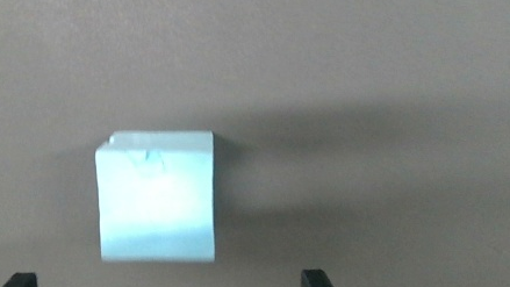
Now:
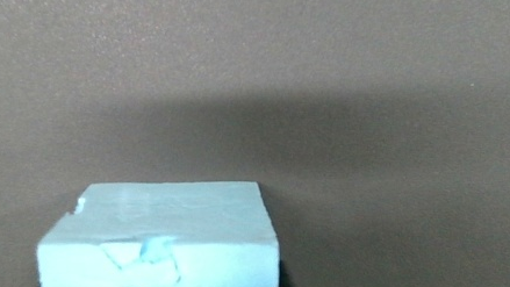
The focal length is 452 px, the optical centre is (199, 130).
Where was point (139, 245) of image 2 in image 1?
[146, 151]
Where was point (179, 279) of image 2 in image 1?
[164, 169]
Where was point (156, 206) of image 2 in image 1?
[153, 140]
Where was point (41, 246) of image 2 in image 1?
[97, 152]
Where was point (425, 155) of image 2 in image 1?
[306, 117]
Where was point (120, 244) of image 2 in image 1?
[136, 151]
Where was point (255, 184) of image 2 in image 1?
[209, 133]
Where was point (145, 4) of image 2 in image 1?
[148, 30]
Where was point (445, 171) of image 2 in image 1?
[317, 127]
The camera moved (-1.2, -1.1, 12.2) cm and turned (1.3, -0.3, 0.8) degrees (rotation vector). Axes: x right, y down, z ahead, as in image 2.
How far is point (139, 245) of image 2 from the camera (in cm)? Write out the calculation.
In image 1: (146, 151)
Lens distortion: small
With the camera's turn undone = (146, 151) rotated by (-1.3, 0.3, -0.8) degrees = (149, 162)
Shift in y = 162 − 245 = -83 px
Pixels from centre = 162 − 130 = 32 px
Depth = (focal length × move down − pixels from centre × move ahead) ÷ shift = (452 × (-1.1) − 32 × 12.2) ÷ (-83) = (-497.2 − 390.4) ÷ (-83) = -887.6 ÷ (-83) = 10.7 cm
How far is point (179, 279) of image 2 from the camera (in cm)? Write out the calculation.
In image 1: (164, 169)
Lens distortion: small
With the camera's turn undone = (164, 169) rotated by (-1.3, 0.3, -0.8) degrees = (167, 180)
Shift in y = 180 − 279 = -99 px
Pixels from centre = 180 − 130 = 50 px
Depth = (focal length × move down − pixels from centre × move ahead) ÷ shift = (452 × (-1.1) − 50 × 12.2) ÷ (-99) = (-497.2 − 610) ÷ (-99) = -1107.2 ÷ (-99) = 11.2 cm
